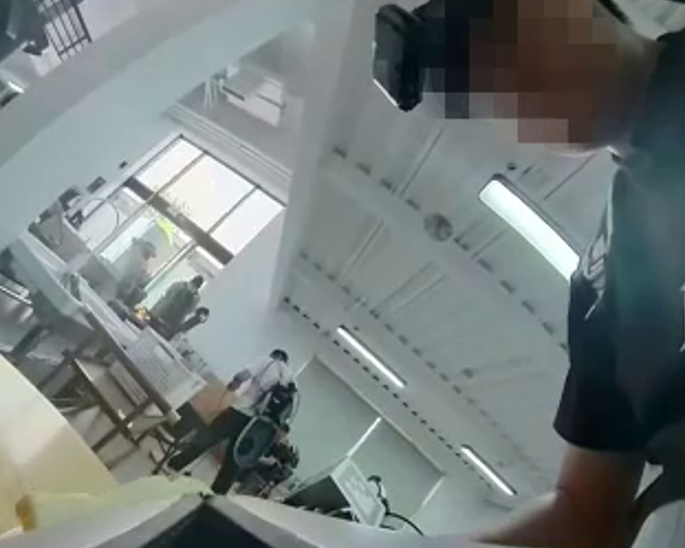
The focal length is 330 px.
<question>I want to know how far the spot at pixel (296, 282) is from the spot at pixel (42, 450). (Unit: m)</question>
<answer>4.18 m</answer>
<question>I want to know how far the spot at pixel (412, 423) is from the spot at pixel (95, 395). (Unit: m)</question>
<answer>4.50 m</answer>
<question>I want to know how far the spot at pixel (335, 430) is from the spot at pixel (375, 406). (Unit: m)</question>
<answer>0.63 m</answer>
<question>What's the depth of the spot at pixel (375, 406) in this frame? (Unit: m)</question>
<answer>4.43 m</answer>
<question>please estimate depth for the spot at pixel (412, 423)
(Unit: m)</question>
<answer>4.44 m</answer>
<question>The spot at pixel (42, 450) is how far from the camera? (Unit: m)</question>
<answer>0.20 m</answer>
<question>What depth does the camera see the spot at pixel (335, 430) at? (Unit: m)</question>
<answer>4.33 m</answer>
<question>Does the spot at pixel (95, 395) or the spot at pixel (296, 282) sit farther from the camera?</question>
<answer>The spot at pixel (296, 282)</answer>
